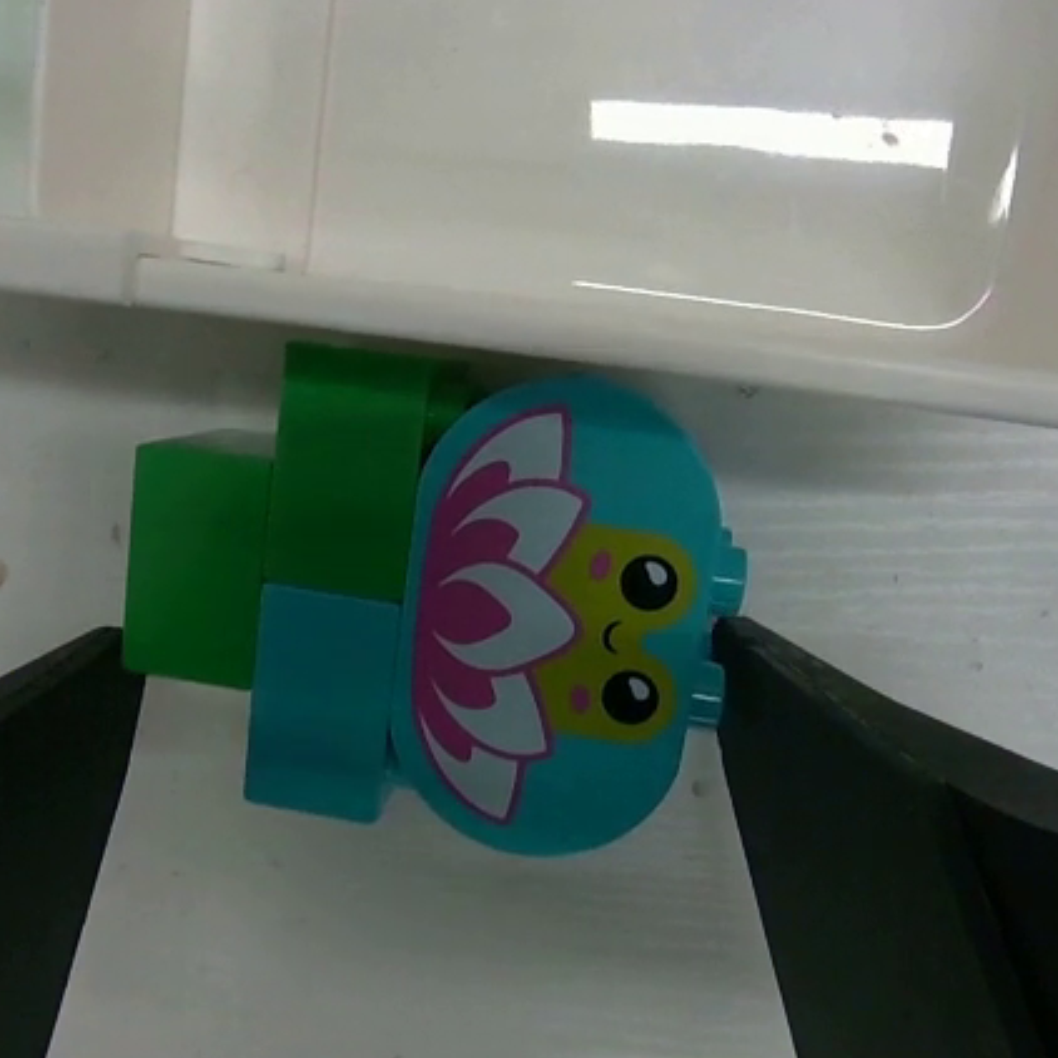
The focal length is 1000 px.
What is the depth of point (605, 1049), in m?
0.17
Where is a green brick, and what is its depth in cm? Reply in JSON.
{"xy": [196, 532], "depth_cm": 13.1}
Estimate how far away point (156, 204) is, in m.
0.15
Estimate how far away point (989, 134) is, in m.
0.14
